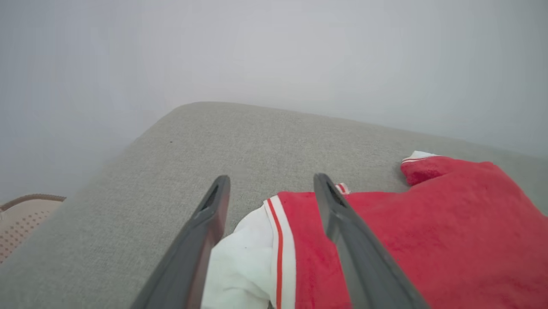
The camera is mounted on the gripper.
Question: I want to know how far the surface at (x=266, y=61) is from the surface at (x=475, y=87). [m]
Answer: approx. 0.523 meters

Question: Which has the larger distance to the camera, the surface at (x=148, y=219) or the surface at (x=405, y=71)?
Answer: the surface at (x=405, y=71)

Question: Find the depth of the surface at (x=500, y=83). [m]
Answer: approx. 0.484 meters

Question: how much further back is the surface at (x=475, y=87) compared to the surface at (x=70, y=253)
[m]
Answer: approx. 0.300 meters

Question: Work out how far the surface at (x=500, y=83) is from the surface at (x=70, y=253). [m]
Answer: approx. 0.850 meters

